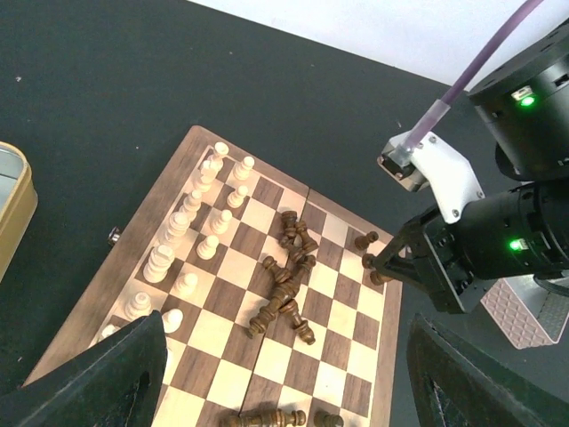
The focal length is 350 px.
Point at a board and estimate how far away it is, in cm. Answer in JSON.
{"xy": [222, 374], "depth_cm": 27.2}
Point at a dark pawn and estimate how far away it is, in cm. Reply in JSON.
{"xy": [362, 242], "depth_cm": 38.5}
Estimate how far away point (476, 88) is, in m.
0.19
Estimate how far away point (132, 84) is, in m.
0.38
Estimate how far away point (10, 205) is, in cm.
23.1
